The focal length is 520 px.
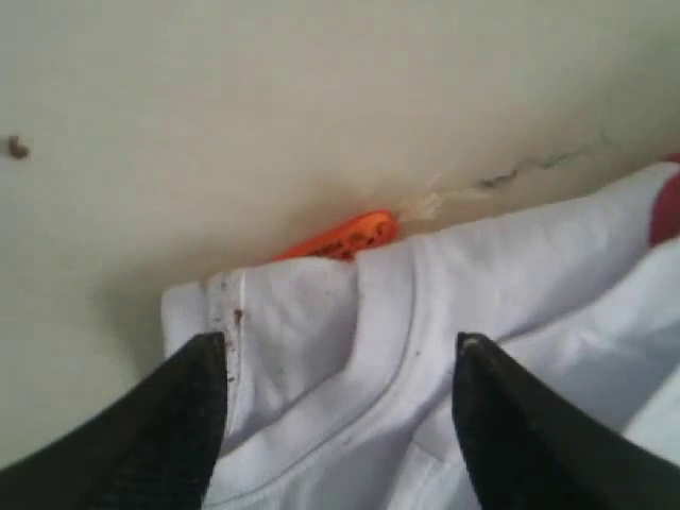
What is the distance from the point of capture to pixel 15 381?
176 millimetres

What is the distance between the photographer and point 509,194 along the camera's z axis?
0.207 meters

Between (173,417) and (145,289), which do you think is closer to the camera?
(173,417)

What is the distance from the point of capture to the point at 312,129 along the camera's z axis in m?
0.191

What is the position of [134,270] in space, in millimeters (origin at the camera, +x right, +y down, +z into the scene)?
(-70, 13, 182)

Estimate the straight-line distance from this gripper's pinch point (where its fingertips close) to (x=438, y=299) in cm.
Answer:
5.5

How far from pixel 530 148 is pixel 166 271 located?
14.6 cm

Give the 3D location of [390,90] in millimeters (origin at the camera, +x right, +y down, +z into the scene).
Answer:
(20, -53, 196)

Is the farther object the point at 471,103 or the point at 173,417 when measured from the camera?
the point at 471,103

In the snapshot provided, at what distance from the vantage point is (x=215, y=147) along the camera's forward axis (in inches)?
7.29

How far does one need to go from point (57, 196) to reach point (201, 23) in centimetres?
7.6

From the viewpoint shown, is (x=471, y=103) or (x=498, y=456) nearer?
(x=498, y=456)

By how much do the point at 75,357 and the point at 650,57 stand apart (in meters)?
0.247

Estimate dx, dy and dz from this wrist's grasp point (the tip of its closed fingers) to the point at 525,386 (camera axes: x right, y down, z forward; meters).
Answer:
(0.031, -0.005, -0.028)

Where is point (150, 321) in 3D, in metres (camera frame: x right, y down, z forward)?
(-0.065, 0.031, 0.183)

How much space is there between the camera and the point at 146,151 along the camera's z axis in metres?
0.181

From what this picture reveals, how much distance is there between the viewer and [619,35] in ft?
0.697

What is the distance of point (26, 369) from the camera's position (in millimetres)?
176

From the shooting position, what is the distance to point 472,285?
0.167 meters

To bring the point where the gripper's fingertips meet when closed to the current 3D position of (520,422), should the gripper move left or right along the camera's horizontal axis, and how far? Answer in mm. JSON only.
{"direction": "right", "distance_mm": 27}

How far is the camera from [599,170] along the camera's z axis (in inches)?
8.40

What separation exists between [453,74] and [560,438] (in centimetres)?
15.4

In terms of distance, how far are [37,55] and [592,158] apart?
0.207 m

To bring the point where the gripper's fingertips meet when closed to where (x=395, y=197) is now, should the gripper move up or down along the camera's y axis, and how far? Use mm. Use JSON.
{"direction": "up", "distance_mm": 45}

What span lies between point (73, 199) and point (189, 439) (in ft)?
0.376
